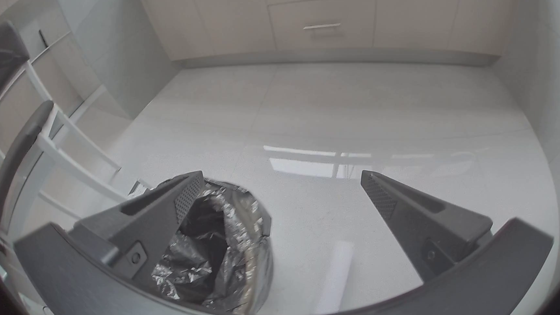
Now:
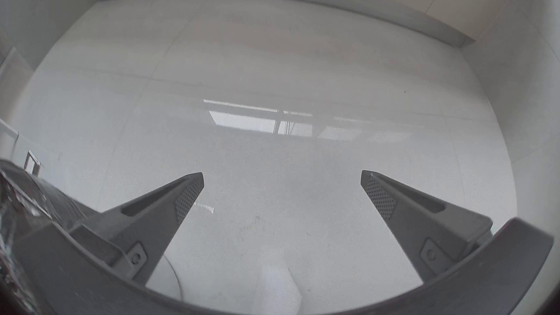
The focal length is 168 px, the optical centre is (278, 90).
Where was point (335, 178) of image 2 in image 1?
hidden
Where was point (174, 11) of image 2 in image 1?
[254, 81]
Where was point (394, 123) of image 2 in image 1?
[421, 148]
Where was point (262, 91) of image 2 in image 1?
[327, 135]
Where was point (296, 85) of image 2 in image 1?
[349, 129]
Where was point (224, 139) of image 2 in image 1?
[307, 166]
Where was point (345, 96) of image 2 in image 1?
[383, 133]
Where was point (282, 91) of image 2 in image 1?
[340, 134]
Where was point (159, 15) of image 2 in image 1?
[243, 84]
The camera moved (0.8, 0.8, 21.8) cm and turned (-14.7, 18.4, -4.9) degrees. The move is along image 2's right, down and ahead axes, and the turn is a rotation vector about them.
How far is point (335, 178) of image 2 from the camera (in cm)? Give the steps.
In image 1: hidden, so can't triangulate
Depth ~ 26.2 cm
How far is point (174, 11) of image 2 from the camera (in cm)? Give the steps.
In image 1: (254, 81)
Lens distortion: too large to triangulate
Depth ~ 51.1 cm
